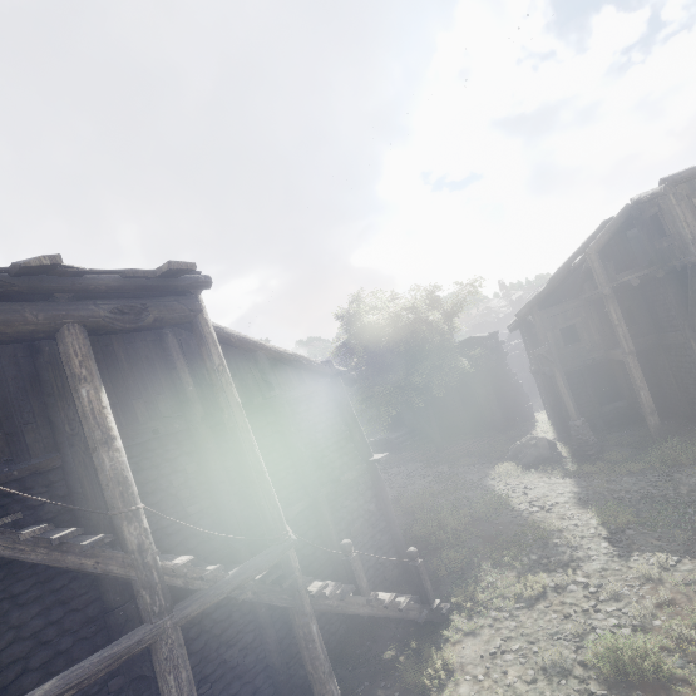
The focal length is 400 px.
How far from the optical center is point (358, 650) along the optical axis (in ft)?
32.3

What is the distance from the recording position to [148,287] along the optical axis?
7.31 metres

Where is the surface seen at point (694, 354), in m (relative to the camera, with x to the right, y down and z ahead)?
(13.57, 0.27, 15.68)

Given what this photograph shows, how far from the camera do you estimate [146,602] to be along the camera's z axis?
5841mm

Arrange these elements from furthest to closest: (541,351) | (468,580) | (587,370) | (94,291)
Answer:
(587,370)
(541,351)
(468,580)
(94,291)

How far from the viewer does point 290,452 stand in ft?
35.9

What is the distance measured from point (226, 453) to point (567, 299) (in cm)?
1930

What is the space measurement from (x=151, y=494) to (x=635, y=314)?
811 inches

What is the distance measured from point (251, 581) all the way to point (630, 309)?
19.8 m

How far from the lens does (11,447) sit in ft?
23.4

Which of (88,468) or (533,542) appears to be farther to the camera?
(533,542)

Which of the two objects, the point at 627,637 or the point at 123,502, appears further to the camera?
the point at 627,637

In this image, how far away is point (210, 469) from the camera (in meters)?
9.27

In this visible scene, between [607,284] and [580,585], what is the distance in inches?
478

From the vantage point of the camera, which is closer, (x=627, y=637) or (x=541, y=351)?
(x=627, y=637)

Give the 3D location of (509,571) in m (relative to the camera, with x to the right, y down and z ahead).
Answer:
(4.43, 6.14, 10.94)

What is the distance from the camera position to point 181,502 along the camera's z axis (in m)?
8.69

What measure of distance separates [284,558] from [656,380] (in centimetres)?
2099

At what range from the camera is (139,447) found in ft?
27.9

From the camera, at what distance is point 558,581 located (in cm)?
977

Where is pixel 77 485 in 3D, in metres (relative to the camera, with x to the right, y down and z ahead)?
(-5.04, 2.58, 7.46)

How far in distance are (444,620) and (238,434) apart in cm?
702

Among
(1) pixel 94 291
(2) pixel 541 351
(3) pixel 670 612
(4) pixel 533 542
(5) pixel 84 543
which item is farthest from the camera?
(2) pixel 541 351
